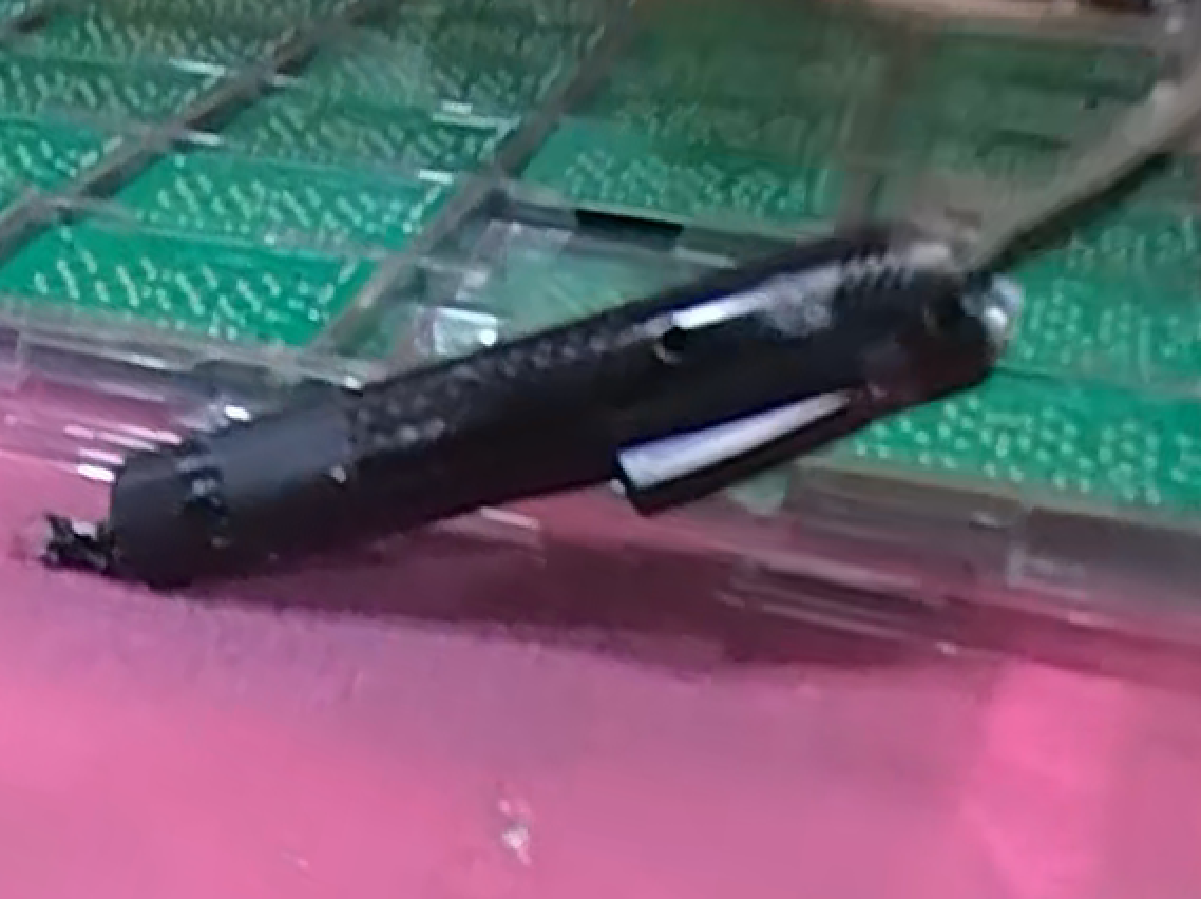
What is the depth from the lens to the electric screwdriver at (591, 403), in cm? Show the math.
Edges: (69, 568), (1003, 280)
Real size parallel to the image plane ≈ 21.3 cm
Apparent size = sqrt((1003 - 69)^2 + (568 - 280)^2) = 977 px
Focal length ≈ 1570 px
Depth = focal length * real size / apparent size = 1570 * 21.3 / 977 = 34.2 cm
